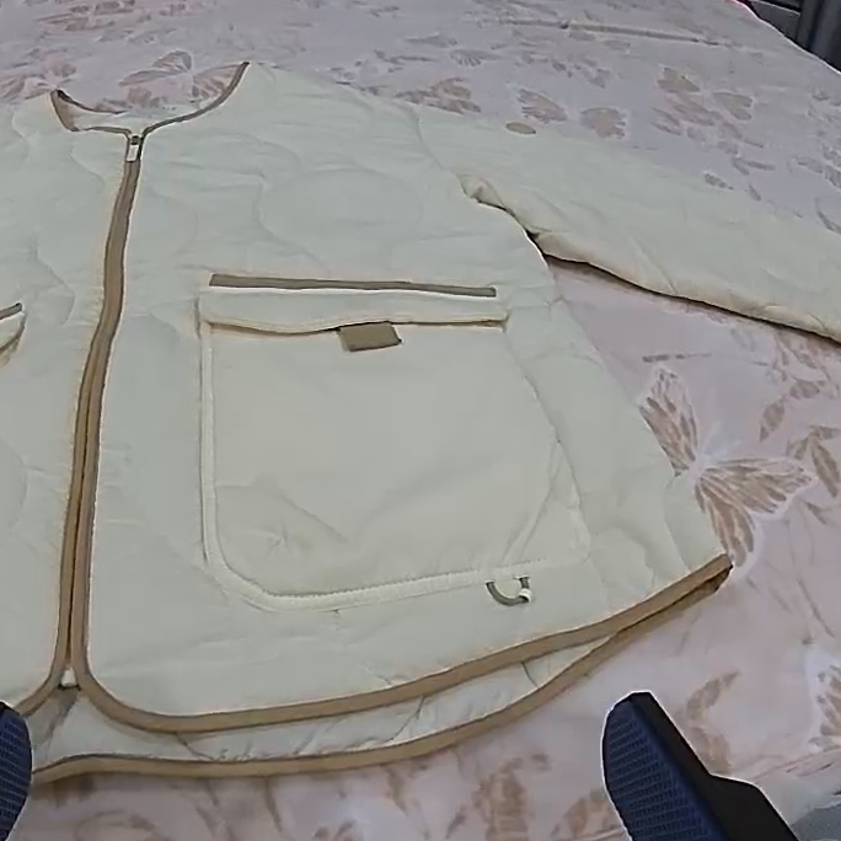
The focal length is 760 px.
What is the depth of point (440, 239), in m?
0.45
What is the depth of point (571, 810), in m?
0.26
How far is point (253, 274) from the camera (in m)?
0.42
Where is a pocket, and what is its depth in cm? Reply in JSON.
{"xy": [379, 446], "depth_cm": 32.9}
